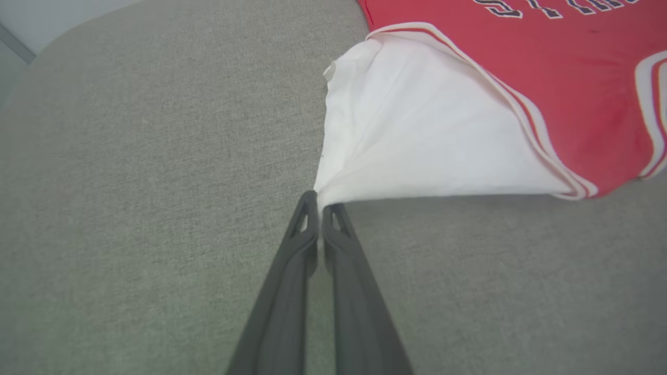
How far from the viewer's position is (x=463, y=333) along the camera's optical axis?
11.9cm

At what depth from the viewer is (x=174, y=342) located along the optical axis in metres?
0.123

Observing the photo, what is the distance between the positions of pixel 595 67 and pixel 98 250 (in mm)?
342

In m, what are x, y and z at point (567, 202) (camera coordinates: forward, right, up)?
(0.139, 0.131, -0.013)

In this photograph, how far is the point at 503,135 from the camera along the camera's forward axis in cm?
14.3

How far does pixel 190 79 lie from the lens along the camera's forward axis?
20.4 cm

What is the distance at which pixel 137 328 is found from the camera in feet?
0.412

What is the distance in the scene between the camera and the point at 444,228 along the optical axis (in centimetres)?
13.6

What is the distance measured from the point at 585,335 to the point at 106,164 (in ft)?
0.978

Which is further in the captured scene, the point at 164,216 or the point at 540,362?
the point at 164,216

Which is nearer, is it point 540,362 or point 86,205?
point 540,362

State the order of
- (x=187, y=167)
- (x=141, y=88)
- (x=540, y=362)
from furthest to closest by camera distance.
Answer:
(x=141, y=88), (x=187, y=167), (x=540, y=362)

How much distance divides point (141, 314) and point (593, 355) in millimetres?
224

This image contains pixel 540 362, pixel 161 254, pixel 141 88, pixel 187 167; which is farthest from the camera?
pixel 141 88

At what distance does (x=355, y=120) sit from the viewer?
5.90 inches

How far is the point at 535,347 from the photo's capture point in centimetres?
11.5

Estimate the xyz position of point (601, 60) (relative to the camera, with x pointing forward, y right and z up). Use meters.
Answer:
(0.170, 0.191, 0.085)

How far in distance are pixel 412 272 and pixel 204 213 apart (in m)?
0.120

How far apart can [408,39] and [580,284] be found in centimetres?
17.8

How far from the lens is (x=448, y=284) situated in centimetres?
12.6

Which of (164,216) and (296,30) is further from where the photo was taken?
(296,30)

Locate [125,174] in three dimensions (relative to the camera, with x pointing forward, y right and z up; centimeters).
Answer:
(16.7, -13.9, 0.3)

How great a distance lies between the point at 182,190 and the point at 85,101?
153 mm
